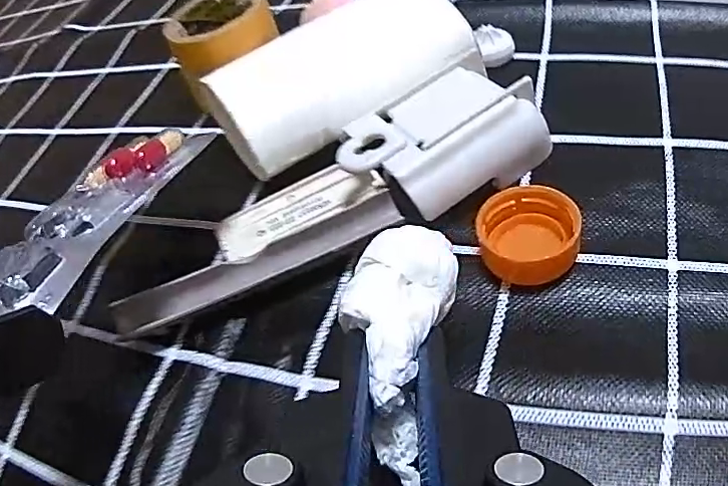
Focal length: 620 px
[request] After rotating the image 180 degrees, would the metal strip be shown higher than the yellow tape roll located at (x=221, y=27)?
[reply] yes
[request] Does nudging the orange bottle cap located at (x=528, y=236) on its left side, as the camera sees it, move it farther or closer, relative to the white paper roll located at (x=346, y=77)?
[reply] farther
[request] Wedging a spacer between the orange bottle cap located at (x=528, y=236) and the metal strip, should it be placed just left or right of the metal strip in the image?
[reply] right
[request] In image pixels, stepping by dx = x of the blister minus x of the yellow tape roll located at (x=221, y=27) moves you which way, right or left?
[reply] left
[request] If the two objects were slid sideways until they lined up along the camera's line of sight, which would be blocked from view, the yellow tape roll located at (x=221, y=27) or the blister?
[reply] the yellow tape roll
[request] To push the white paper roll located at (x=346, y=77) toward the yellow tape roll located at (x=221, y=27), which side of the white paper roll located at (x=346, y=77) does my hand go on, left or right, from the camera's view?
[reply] right
